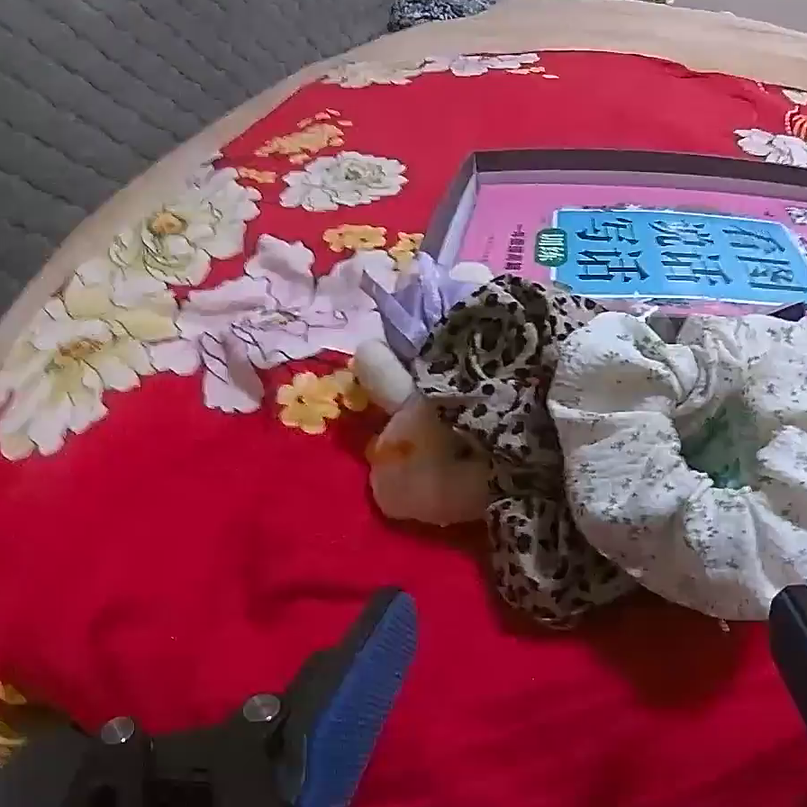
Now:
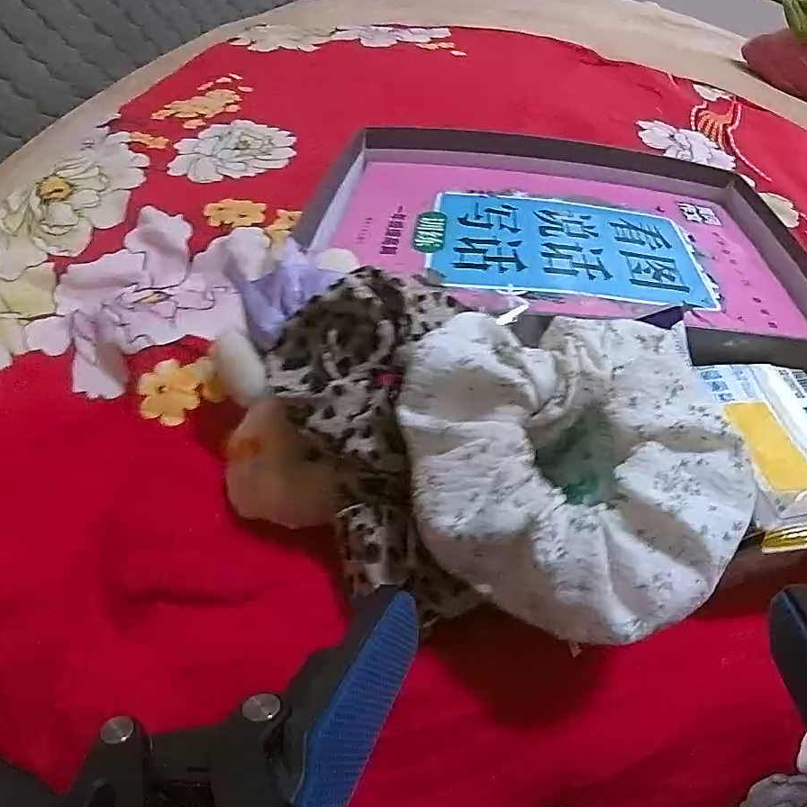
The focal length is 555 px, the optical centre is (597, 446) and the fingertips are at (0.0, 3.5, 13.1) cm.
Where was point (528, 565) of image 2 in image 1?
[680, 545]
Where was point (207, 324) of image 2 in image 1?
[342, 339]
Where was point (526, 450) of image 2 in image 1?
[673, 438]
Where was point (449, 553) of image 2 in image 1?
[604, 538]
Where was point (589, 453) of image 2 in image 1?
[730, 442]
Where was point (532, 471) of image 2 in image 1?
[680, 458]
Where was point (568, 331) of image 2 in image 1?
[704, 326]
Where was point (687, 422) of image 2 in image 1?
out of view
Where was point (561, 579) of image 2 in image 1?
[712, 557]
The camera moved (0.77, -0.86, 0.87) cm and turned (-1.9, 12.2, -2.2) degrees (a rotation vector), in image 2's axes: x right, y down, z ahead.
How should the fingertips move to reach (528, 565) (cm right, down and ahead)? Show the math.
In image 1: (680, 545)
Lens distortion: small
Without the rotation = (680, 545) rotated by (1.9, -12.2, 2.2) degrees = (558, 526)
Parallax in y = 526 - 565 = -39 px
Pixels from centre = 526 - 446 = 80 px
Depth = (focal length × move down - pixels from centre × move ahead) / parallax = (555 × (-0.86) - 80 × 0.87) / (-39) = (-477.3 - 69.6) / (-39) = -546.9 / (-39) = 14.0 cm
Right of the camera = (x - centre x) × depth / focal length = (528 - 597) × 14.0 / 555 = -1.7 cm
Down from the camera = (y - centre y) × depth / focal length = (565 - 446) × 14.0 / 555 = 3.0 cm
From the fingertips = (right, down, depth) - fingertips = (-1.7, 3.0, 14.0) - (0.0, 3.5, 13.1) = (-1.7, -0.5, 0.9) cm
Between the fingers? maybe
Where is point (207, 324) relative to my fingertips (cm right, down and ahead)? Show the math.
In image 1: (342, 339)
Lens distortion: too large to triangulate
Depth ≈ 20.5 cm
Right of the camera ≈ -18.0 cm
Down from the camera ≈ -5.6 cm
From the fingertips = (right, down, depth) - fingertips = (-18.0, -5.6, 20.5) - (0.0, 3.5, 13.1) = (-18.0, -9.1, 7.4) cm
Between the fingers? no
